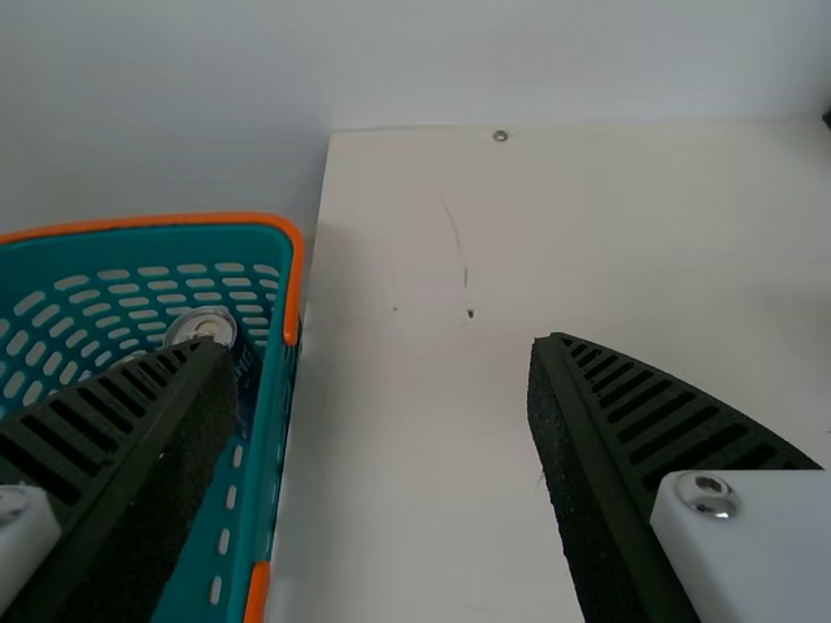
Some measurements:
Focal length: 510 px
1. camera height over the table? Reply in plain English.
It's 334 mm up.
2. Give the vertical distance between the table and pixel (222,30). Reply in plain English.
Its height is 106 mm.
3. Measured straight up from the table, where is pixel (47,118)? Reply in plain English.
It's 31 mm up.
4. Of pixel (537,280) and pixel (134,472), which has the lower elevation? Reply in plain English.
Pixel (537,280) is lower.
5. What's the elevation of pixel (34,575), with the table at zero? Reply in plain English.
It's 266 mm up.
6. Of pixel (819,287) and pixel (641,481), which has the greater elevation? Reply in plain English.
Pixel (641,481) is higher.
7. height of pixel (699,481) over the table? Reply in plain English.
Its height is 261 mm.
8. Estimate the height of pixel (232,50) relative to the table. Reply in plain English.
It's 89 mm up.
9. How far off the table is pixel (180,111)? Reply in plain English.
It's 31 mm up.
